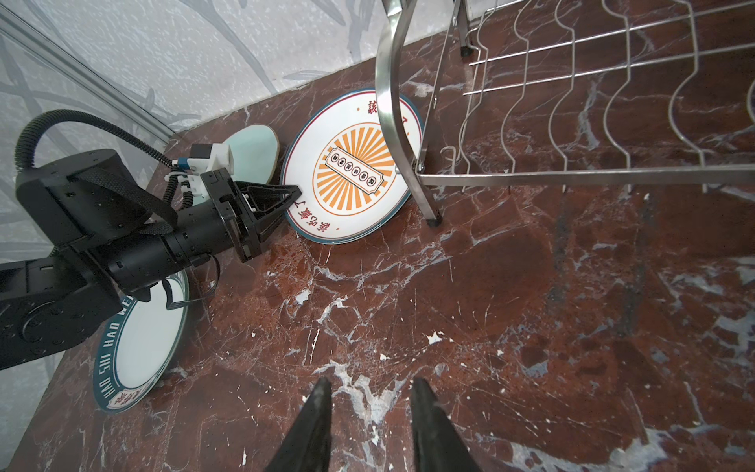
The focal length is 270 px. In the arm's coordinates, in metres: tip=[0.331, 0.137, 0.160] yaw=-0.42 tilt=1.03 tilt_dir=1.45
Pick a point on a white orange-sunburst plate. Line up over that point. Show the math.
White orange-sunburst plate: pixel (355, 192)
Going straight down, the gripper lands at: (448, 388)
Error right in the picture ≈ -0.083 m
Error up in the picture ≈ 0.205 m
Picture right, in the arm's axes = (cos(yaw), sin(yaw)) = (cos(-0.42), sin(-0.42)) = (0.913, -0.408)
Picture up, in the arm's axes = (-sin(yaw), cos(yaw)) = (0.408, 0.913)
Move = error right · picture right + error up · picture up = -0.083 · (0.913, -0.408) + 0.205 · (0.408, 0.913) = (0.008, 0.221) m
Target = tip + move = (0.331, 0.137) + (0.008, 0.221) = (0.339, 0.358) m
Distance to move = √(0.008² + 0.221²) = 0.221 m
Lined up already (within 0.02 m)? 0.221 ≥ 0.02, so no
